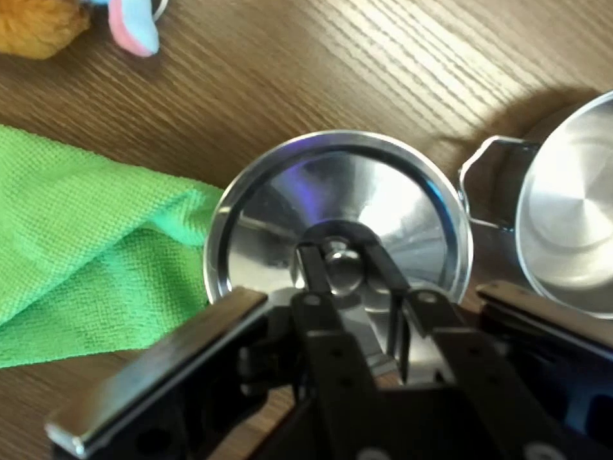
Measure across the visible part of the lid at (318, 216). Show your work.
Real size ≈ 9.9 cm
Opposite edges: (214, 216), (465, 216)
Size in the image = 465 - 214 = 251 px
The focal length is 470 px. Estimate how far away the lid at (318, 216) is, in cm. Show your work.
Depth = focal length * real size / size in the image = 470 * 9.9 / 251 = 18.5 cm
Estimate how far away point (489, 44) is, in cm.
20.8
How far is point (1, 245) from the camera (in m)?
0.197
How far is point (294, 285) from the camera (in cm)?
18.5
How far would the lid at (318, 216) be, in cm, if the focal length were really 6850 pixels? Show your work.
Depth = focal length * real size / size in the image = 6850 * 9.9 / 251 = 270.2 cm
